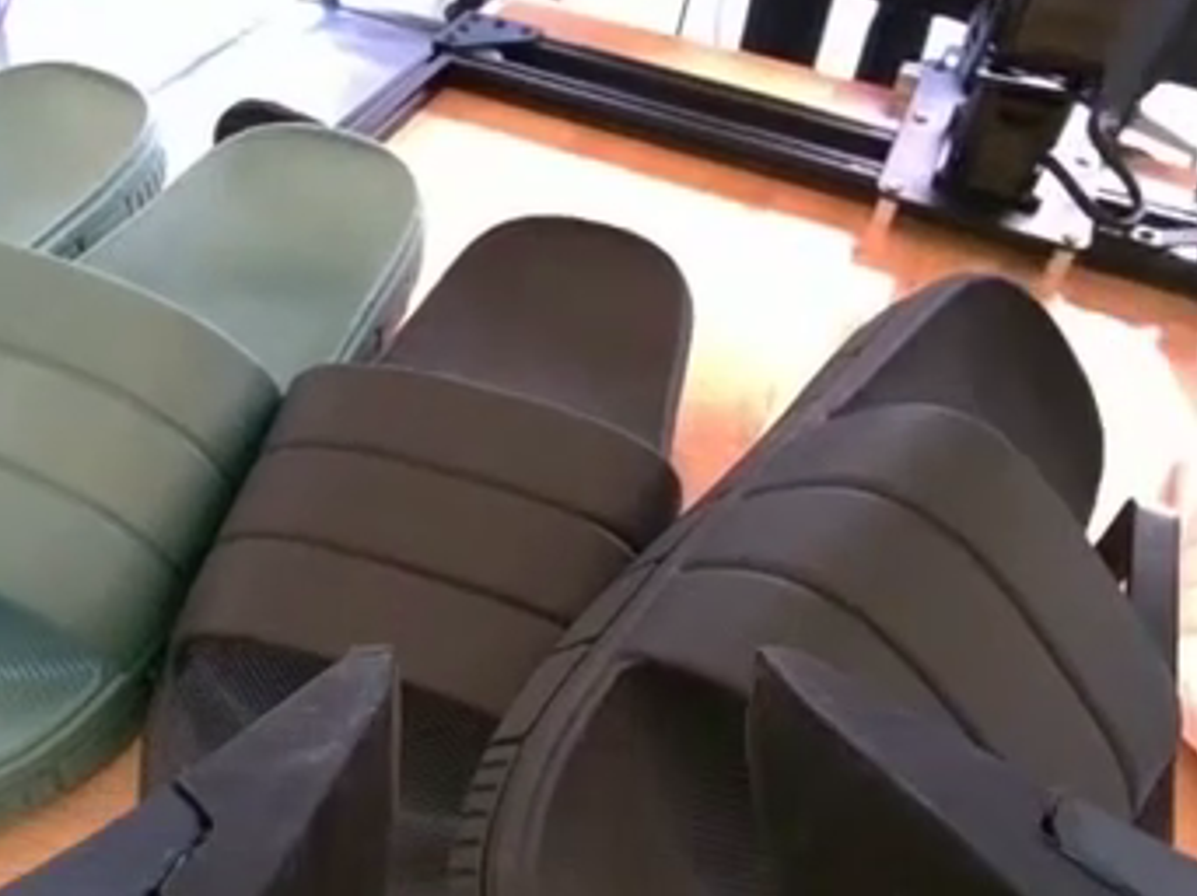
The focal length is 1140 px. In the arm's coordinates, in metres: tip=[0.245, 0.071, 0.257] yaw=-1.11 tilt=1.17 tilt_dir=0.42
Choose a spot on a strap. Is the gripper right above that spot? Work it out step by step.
Strap: pixel (15, 421)
Where the gripper would land: (538, 893)
Gap right in the image: about -0.092 m
Gap up in the image: about 0.097 m
Image right, in the arm's axes = (cos(yaw), sin(yaw)) = (cos(-1.11), sin(-1.11)) = (0.445, -0.896)
Image up, in the arm's axes = (-sin(yaw), cos(yaw)) = (0.896, 0.445)
Move = gap right * image right + gap up * image up = -0.092 * (0.445, -0.896) + 0.097 * (0.896, 0.445) = (0.046, 0.126) m
Goal = tip + move = (0.245, 0.071) + (0.046, 0.126) = (0.291, 0.197) m
Length of the move = sqrt(0.046^2 + 0.126^2) = 0.134 m
Lined up (within 0.02 m)? 0.134 >= 0.02, so no
